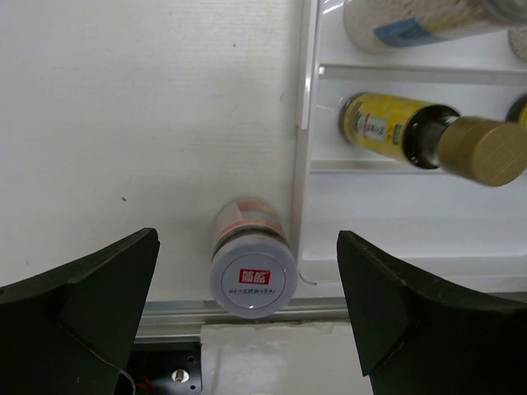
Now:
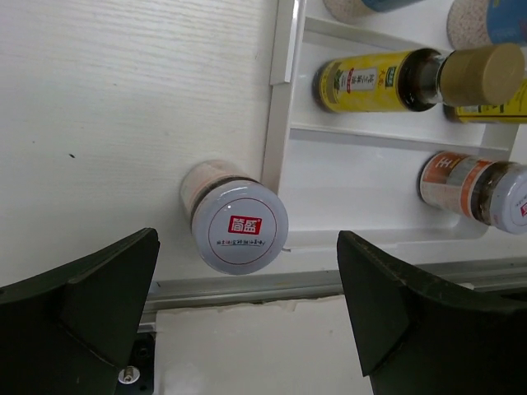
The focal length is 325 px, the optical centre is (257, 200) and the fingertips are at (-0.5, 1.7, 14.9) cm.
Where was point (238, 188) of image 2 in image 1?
[249, 243]
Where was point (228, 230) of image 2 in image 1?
[239, 281]
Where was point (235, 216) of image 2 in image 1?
[244, 269]
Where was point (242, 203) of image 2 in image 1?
[251, 258]
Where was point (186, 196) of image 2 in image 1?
[214, 235]
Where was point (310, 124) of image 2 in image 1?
[336, 159]
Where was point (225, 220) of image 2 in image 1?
[236, 272]
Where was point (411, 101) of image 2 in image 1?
[414, 161]
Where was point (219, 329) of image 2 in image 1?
[257, 345]
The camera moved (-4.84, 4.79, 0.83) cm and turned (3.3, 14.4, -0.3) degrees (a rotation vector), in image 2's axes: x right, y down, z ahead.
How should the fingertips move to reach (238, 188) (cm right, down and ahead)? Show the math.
In image 1: (249, 243)
Lens distortion: small
Corrected for the turn = (249, 243) rotated by (-3.3, -14.4, 0.3) degrees = (164, 264)
Parallax in y = 264 − 188 = 76 px
Pixels from centre = 264 − 200 = 64 px
Depth = (focal length × move down − pixels from centre × move ahead) ÷ parallax = (325 × 4.79 − 64 × 0.83) ÷ 76 = (1556.75 − 53.12) ÷ 76 = 1503.63 ÷ 76 = 19.8 cm
Right of the camera = (x − centre x) × depth ÷ focal length = (238 − 257) × 19.8 ÷ 325 = -1.2 cm
Down from the camera = (y − centre y) × depth ÷ focal length = (188 − 200) × 19.8 ÷ 325 = -0.7 cm
Offset = (right, down, depth) − fingertips = (-1.2, -0.7, 19.8) − (-0.5, 1.7, 14.9) = (-0.7, -2.4, 4.9) cm
Between the fingers? no
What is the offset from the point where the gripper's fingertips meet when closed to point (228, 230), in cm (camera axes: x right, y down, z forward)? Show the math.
In image 1: (239, 281)
Lens distortion: small
Corrected for the turn = (239, 281) rotated by (-3.3, -14.4, 0.3) degrees = (153, 305)
Parallax in x = 153 − 228 = -75 px
Pixels from centre = 153 − 257 = -104 px
Depth = (focal length × move right − pixels from centre × move ahead) ÷ parallax = (325 × (-4.84) − (-104) × 0.83) ÷ (-75) = (-1573 − (-86.32)) ÷ (-75) = -1486.68 ÷ (-75) = 19.8 cm
Right of the camera = (x − centre x) × depth ÷ focal length = (228 − 257) × 19.8 ÷ 325 = -1.8 cm
Down from the camera = (y − centre y) × depth ÷ focal length = (230 − 200) × 19.8 ÷ 325 = 1.8 cm
Offset = (right, down, depth) − fingertips = (-1.8, 1.8, 19.8) − (-0.5, 1.7, 14.9) = (-1.3, 0.1, 4.9) cm
Between the fingers? no
